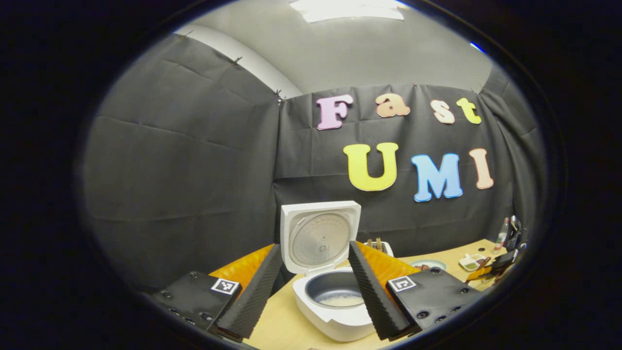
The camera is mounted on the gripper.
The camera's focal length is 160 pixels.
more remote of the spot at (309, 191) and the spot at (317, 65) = spot at (317, 65)
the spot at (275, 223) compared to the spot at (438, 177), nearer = spot at (438, 177)
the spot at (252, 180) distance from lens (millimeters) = 1012
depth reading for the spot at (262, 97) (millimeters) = 1141
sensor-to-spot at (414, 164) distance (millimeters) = 836
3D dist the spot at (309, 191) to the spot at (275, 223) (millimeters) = 415
